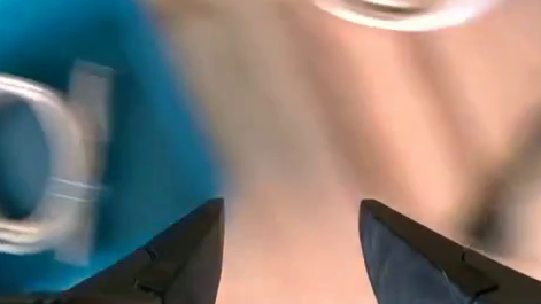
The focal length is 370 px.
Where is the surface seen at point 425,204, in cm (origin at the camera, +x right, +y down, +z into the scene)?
(10.4, 3.6, 25.1)

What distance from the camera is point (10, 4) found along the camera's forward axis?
235mm

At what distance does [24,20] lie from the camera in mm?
255

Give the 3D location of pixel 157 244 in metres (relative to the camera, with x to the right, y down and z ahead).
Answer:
(-0.023, 0.019, 0.075)

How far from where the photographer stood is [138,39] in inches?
10.98

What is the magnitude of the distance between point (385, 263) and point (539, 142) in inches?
8.20

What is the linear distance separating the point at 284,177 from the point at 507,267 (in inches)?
8.00

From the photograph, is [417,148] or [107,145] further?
[107,145]

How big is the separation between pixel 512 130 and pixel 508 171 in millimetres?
27

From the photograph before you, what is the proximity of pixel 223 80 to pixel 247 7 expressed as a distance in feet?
0.178

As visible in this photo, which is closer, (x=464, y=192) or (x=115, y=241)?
(x=464, y=192)

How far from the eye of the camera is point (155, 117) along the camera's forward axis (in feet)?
0.919

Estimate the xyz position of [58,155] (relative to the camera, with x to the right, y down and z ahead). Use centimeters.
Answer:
(-17.0, 0.3, 29.3)

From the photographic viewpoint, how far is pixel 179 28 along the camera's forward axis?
0.897 feet

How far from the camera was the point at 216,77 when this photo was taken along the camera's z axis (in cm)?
27.1

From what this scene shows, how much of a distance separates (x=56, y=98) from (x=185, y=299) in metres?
0.250

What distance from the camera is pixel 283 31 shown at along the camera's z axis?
26.1 cm

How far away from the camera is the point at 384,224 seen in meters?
0.088

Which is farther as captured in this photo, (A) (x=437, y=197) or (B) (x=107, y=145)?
(B) (x=107, y=145)

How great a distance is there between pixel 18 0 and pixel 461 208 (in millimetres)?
319

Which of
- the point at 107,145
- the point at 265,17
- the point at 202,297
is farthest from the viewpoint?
the point at 107,145

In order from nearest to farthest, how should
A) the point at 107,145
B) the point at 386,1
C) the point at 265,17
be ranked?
the point at 386,1 → the point at 265,17 → the point at 107,145

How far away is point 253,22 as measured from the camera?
0.264m
